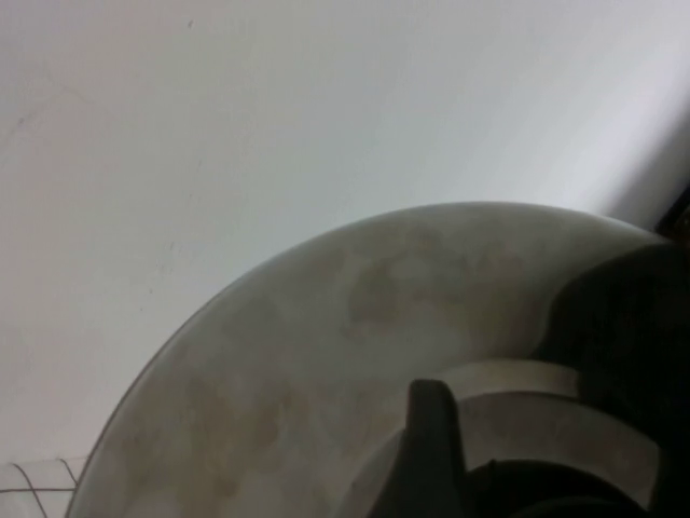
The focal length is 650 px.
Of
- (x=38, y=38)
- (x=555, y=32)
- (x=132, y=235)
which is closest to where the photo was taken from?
(x=38, y=38)

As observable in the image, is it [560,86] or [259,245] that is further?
[560,86]

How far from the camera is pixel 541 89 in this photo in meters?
0.698

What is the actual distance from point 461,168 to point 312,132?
0.804 ft

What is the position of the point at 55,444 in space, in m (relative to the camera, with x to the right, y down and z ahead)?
(-0.221, 0.136, 0.508)

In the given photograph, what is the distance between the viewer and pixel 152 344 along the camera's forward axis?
512 millimetres

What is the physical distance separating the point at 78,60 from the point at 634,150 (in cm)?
94.1

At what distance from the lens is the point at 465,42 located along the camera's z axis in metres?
0.550

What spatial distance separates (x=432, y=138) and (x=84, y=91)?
0.340 meters

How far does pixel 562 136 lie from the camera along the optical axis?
815 mm

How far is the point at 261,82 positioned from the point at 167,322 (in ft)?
0.663

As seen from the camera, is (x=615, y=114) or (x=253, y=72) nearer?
(x=253, y=72)

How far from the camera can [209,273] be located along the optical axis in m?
0.505

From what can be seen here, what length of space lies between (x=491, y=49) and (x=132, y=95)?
34.5 centimetres

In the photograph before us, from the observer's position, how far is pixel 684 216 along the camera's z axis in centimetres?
160.3

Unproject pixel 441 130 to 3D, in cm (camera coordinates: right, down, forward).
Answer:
(9.4, -12.8, 60.6)

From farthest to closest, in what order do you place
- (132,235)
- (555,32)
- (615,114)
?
(615,114)
(555,32)
(132,235)

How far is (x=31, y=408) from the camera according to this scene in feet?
1.535

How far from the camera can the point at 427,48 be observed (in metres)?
0.518

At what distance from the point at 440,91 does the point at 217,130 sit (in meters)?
0.231

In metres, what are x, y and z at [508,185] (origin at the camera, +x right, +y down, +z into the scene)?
(0.202, -0.100, 0.788)

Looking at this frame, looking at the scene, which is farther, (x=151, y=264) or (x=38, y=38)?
(x=151, y=264)

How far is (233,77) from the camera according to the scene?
405 millimetres
